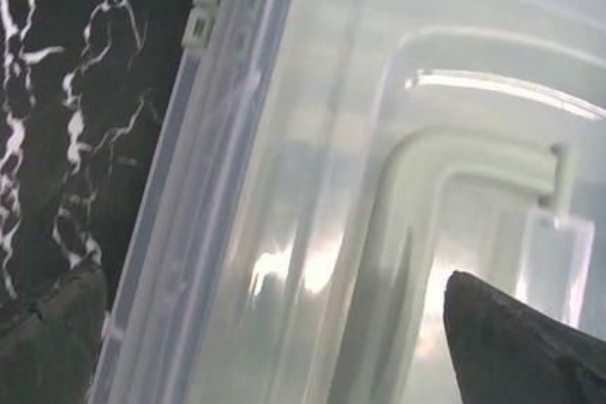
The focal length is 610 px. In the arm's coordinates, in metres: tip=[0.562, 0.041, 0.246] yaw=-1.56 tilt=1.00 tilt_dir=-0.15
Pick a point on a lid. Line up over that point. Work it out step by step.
Lid: pixel (497, 93)
Going straight down, the gripper lands at: (251, 280)
Offset right in the picture: about 0.078 m
Offset up in the picture: about 0.058 m
Picture right, in the arm's axes = (cos(yaw), sin(yaw)) = (cos(-1.56), sin(-1.56)) = (0.011, -1.000)
Picture up, in the arm's axes = (-sin(yaw), cos(yaw)) = (1.000, 0.011)
Move = offset right * picture right + offset up * picture up = 0.078 * (0.011, -1.000) + 0.058 * (1.000, 0.011) = (0.059, -0.077) m
New position = tip + move = (0.562, 0.041) + (0.059, -0.077) = (0.621, -0.036) m
Distance to move = sqrt(0.059^2 + (-0.077)^2) = 0.097 m
Lined up before the move (within 0.02 m)? 0.097 >= 0.02, so no
